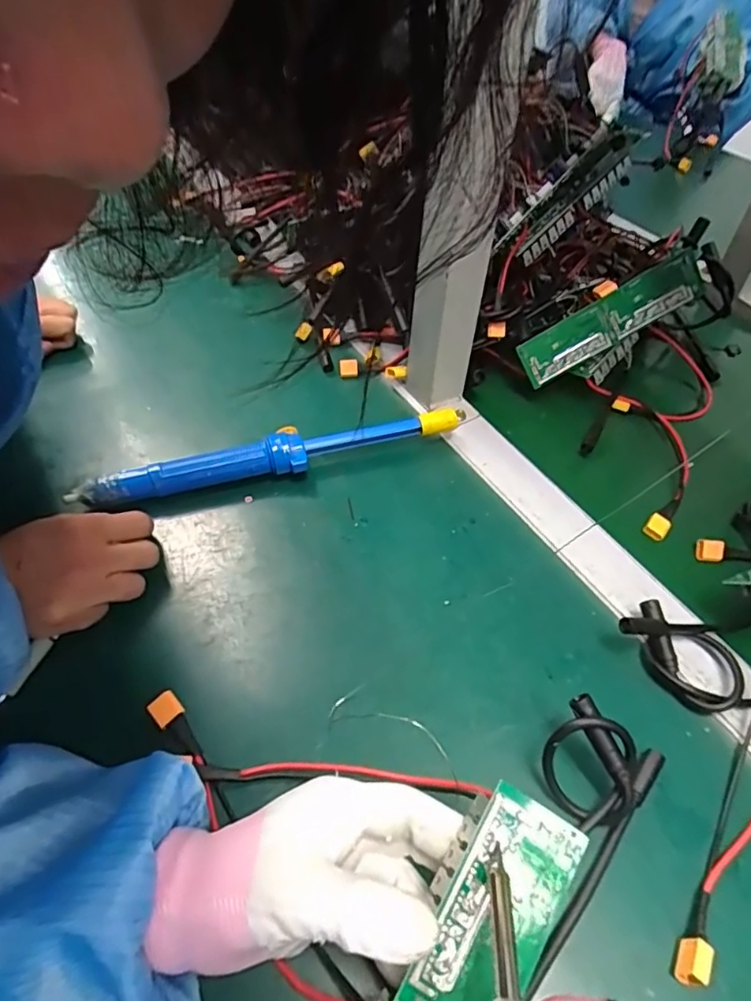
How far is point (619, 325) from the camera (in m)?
0.538
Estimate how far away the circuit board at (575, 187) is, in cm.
55.3
